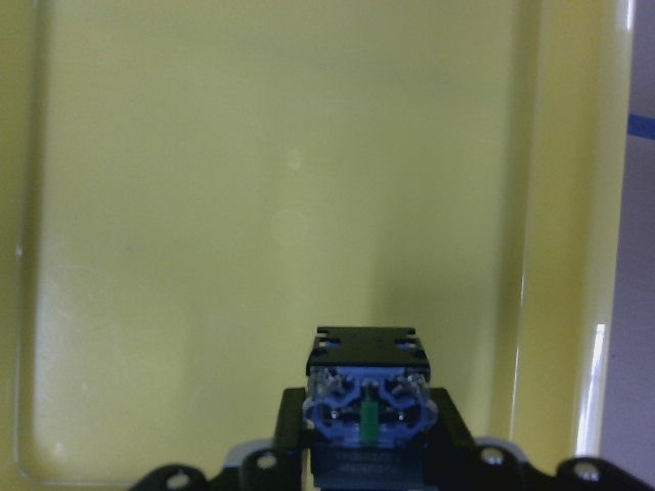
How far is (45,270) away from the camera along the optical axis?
0.638 feet

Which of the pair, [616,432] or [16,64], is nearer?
[16,64]

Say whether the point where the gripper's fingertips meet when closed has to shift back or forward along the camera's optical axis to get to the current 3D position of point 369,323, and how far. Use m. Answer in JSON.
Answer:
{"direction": "forward", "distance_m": 0.051}

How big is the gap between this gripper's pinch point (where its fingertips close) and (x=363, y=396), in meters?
0.04

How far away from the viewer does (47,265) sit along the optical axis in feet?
0.64

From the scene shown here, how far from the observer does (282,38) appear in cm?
20.2

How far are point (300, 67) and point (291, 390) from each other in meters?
0.13

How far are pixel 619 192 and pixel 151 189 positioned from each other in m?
0.19

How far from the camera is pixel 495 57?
21.2 centimetres

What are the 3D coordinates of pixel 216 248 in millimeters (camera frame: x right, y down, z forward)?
(-48, 1, 202)

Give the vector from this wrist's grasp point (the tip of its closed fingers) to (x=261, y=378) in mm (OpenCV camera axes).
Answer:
(-41, 0, 47)

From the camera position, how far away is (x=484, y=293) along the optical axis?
217 millimetres

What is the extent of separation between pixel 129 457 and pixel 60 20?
18.3cm

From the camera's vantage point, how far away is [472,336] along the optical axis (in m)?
0.22

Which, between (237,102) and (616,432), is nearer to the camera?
(237,102)

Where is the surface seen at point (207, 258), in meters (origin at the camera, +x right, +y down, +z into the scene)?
(-0.052, 0.005, 0.202)

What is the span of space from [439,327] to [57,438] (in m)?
0.17

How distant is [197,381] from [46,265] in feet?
0.26

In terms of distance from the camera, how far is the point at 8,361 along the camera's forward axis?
0.19 metres

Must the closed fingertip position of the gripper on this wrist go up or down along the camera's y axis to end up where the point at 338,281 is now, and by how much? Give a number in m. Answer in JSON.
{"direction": "up", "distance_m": 0.042}

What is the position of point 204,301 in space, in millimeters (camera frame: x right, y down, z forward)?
(-53, 24, 203)

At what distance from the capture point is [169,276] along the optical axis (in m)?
0.20

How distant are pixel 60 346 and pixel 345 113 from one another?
0.507ft

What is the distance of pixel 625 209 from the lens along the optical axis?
22.4cm
